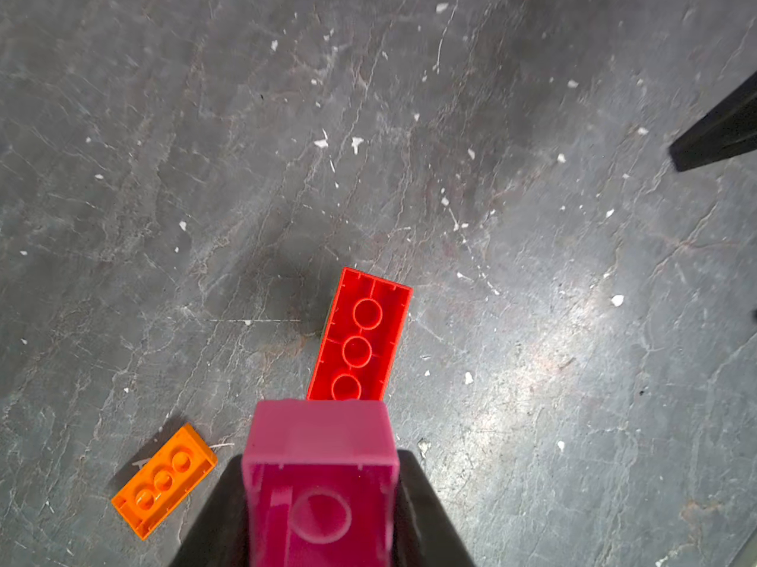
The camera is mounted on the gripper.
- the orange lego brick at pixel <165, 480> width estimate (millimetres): 32
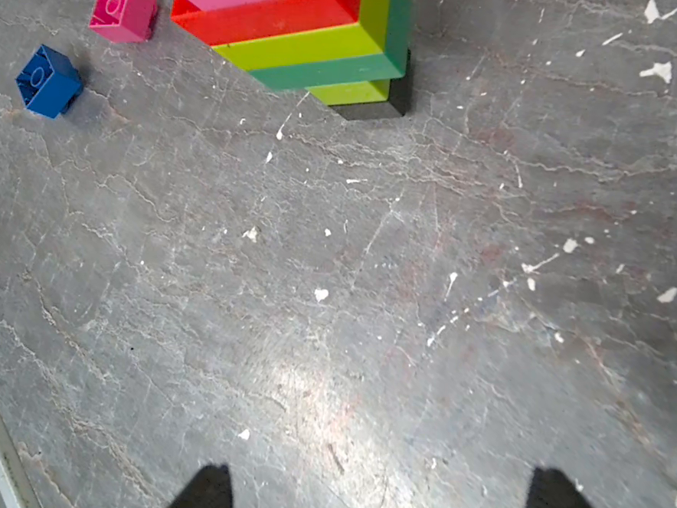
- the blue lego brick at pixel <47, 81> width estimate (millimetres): 40
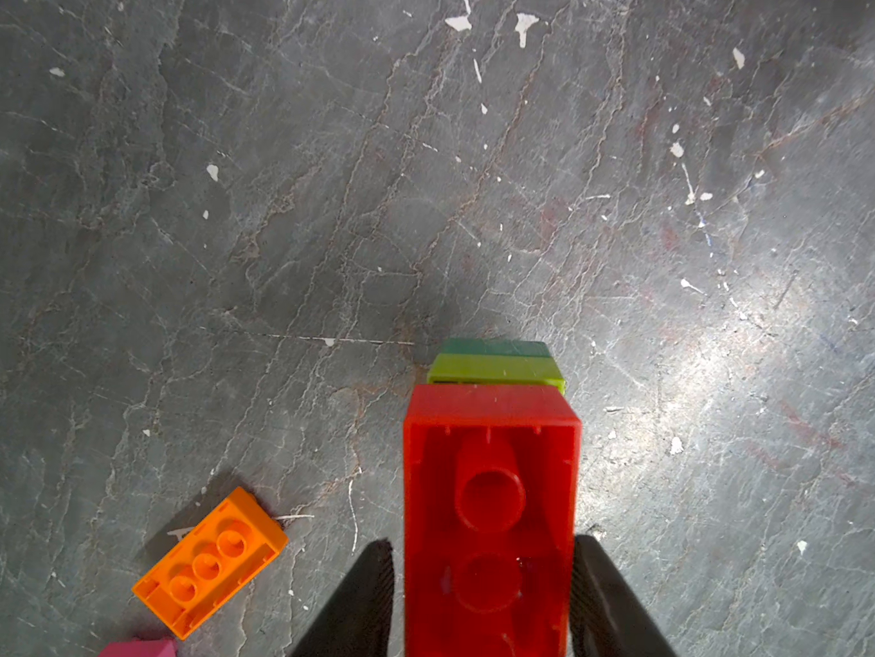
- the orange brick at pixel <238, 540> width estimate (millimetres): 32
